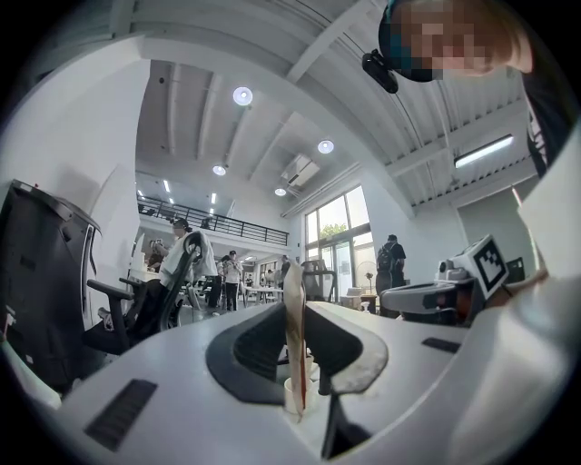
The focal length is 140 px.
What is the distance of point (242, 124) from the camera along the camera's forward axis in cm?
397.8

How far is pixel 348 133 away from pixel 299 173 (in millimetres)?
3652

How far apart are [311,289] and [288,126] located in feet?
16.416

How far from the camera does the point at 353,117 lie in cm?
122.6

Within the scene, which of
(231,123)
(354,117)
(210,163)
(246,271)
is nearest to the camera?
(354,117)

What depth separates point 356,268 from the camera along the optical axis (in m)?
4.249

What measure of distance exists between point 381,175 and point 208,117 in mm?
5807

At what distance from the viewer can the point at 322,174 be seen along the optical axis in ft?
17.886

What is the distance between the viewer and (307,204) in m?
6.183

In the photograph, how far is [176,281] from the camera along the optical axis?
59.9cm

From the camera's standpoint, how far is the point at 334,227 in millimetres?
5293

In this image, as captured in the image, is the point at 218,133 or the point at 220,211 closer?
the point at 218,133

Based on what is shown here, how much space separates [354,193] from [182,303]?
5.550 metres

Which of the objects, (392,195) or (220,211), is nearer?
(392,195)

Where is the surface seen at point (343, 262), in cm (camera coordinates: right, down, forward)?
(188.1, 105.0, 474.3)

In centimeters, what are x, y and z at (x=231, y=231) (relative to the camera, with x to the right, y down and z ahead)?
(-265.2, -9.1, 567.3)

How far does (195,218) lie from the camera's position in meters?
4.863

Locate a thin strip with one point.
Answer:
[295, 331]
